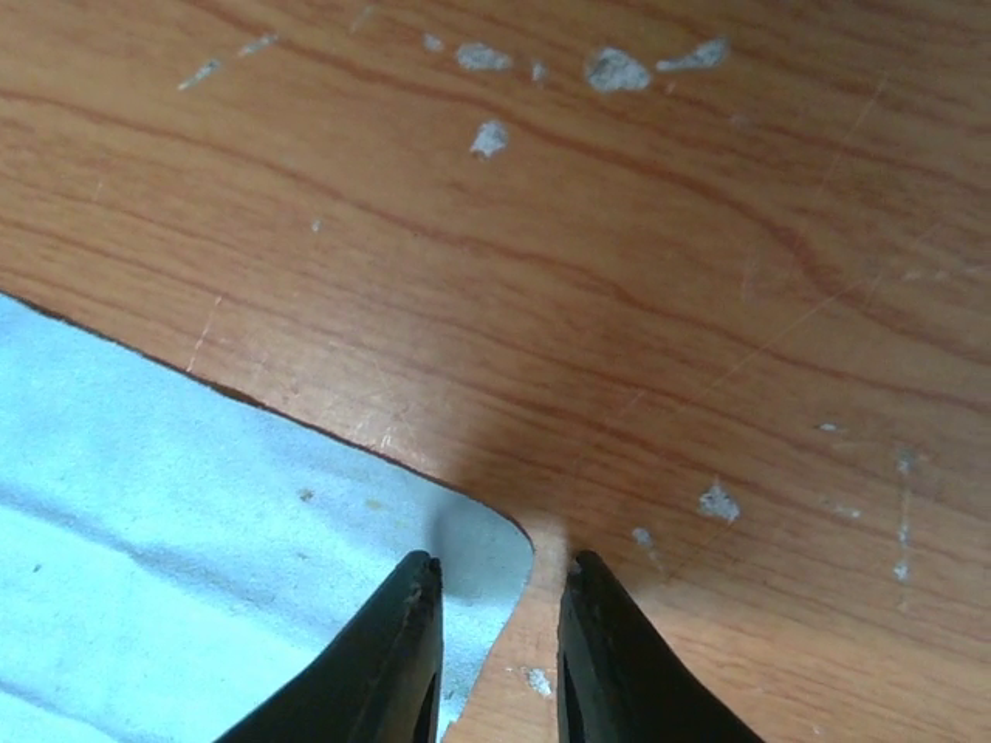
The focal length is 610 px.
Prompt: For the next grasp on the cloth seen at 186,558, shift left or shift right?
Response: left

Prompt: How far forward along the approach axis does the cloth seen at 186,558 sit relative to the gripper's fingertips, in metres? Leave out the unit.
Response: 0.009

